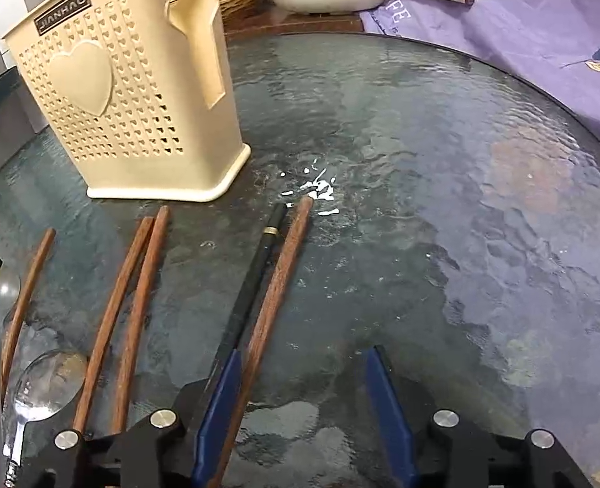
Identify the one closer to the camera: the cream utensil basket located at (126, 97) or pixel (210, 213).
A) pixel (210, 213) B) the cream utensil basket located at (126, 97)
B
How far does pixel (524, 42) lie from the point of view of this shot?
A) 0.209 meters B) 0.431 meters C) 0.146 meters D) 0.300 meters
B
What's the distance to the black chopstick located at (251, 285) from the camera position?
A) 0.098 meters B) 0.162 meters
B
Which is closer: pixel (450, 185), the brown chopstick located at (281, 274)?
A) the brown chopstick located at (281, 274) B) pixel (450, 185)
A
How far back from the lens is pixel (369, 230)?
A) 0.085 meters B) 0.375 meters C) 0.178 meters D) 0.040 meters
C
Say the depth of pixel (68, 291).
A) 0.113 meters B) 0.176 meters
B
What is the distance between the camera and pixel (124, 83)?
A) 0.153 meters B) 0.032 meters C) 0.070 meters
A
